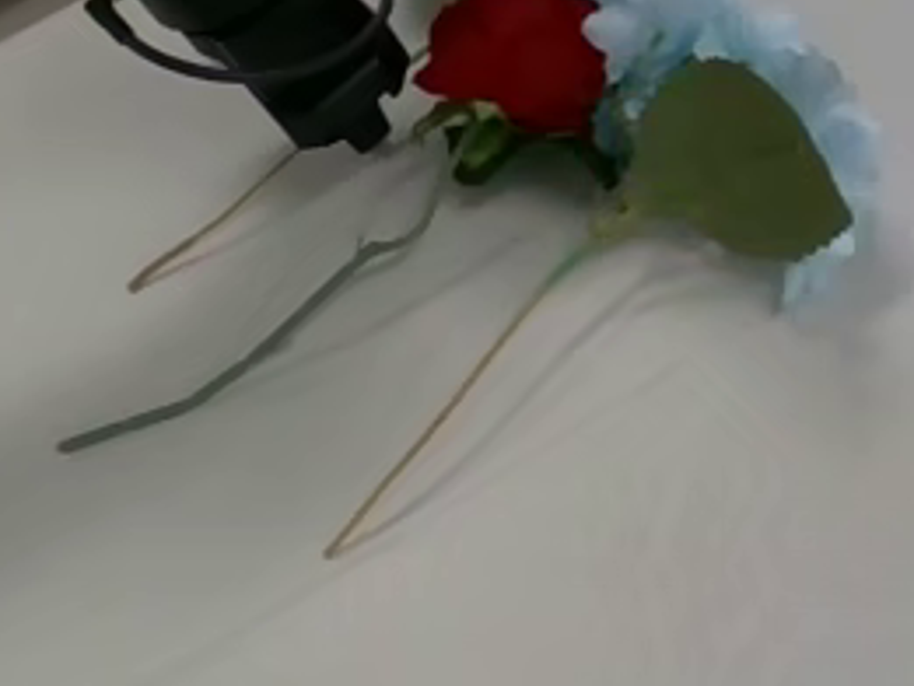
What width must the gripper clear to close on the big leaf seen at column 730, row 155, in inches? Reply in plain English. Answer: Width-wise, the big leaf seen at column 730, row 155 comes in at 3.4 inches.
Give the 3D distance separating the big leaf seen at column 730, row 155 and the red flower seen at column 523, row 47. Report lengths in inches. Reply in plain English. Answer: The distance separating the big leaf seen at column 730, row 155 and the red flower seen at column 523, row 47 is roughly 4.4 inches.
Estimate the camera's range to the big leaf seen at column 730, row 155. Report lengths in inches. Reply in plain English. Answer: From the look of it, the big leaf seen at column 730, row 155 is 20.8 inches from the camera.
